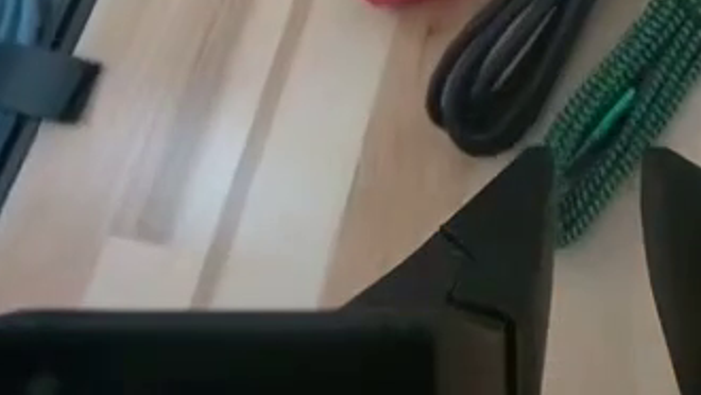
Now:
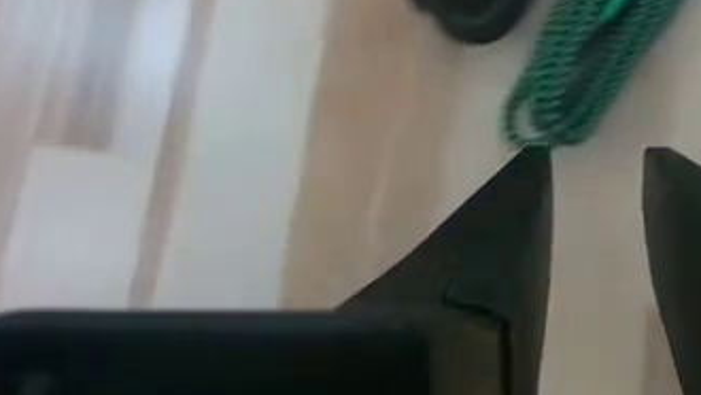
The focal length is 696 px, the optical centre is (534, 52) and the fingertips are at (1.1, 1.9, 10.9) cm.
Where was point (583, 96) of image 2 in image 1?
[573, 206]
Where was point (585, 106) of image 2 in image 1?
[576, 213]
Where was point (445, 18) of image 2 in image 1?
[458, 133]
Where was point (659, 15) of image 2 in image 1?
[643, 137]
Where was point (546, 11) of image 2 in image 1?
[549, 132]
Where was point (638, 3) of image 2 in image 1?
[624, 126]
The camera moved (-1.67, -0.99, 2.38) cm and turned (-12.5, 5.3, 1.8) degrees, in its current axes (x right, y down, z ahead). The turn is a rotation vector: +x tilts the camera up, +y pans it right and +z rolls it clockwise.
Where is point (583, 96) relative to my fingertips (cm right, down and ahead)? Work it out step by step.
In image 1: (573, 206)
Lens distortion: small
Corrected for the turn = (573, 206) rotated by (12.5, -5.3, -1.8) degrees = (511, 51)
Parallax in x = 511 - 583 = -72 px
Pixels from centre = 511 - 534 = -23 px
Depth = (focal length · move right - pixels from centre · move ahead) / parallax = (696 · (-1.67) - (-23) · 2.38) / (-72) = (-1162.32 - (-54.74)) / (-72) = -1107.58 / (-72) = 15.4 cm
Right of the camera = (x - centre x) · depth / focal length = (583 - 534) · 15.4 / 696 = 1.1 cm
Down from the camera = (y - centre y) · depth / focal length = (96 - 52) · 15.4 / 696 = 1.0 cm
From the fingertips = (right, down, depth) - fingertips = (1.1, 1.0, 15.4) - (1.1, 1.9, 10.9) = (0.0, -0.9, 4.5) cm
If I closed now, would that point be between the fingertips? no
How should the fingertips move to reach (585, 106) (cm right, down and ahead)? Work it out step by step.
In image 1: (576, 213)
Lens distortion: small
Corrected for the turn = (576, 213) rotated by (12.5, -5.3, -1.8) degrees = (514, 58)
Parallax in x = 514 - 585 = -71 px
Pixels from centre = 514 - 534 = -20 px
Depth = (focal length · move right - pixels from centre · move ahead) / parallax = (696 · (-1.67) - (-20) · 2.38) / (-71) = (-1162.32 - (-47.6)) / (-71) = -1114.72 / (-71) = 15.7 cm
Right of the camera = (x - centre x) · depth / focal length = (585 - 534) · 15.7 / 696 = 1.2 cm
Down from the camera = (y - centre y) · depth / focal length = (106 - 52) · 15.7 / 696 = 1.2 cm
From the fingertips = (right, down, depth) - fingertips = (1.2, 1.2, 15.7) - (1.1, 1.9, 10.9) = (0.1, -0.7, 4.8) cm
If I closed now, would that point be between the fingertips? no
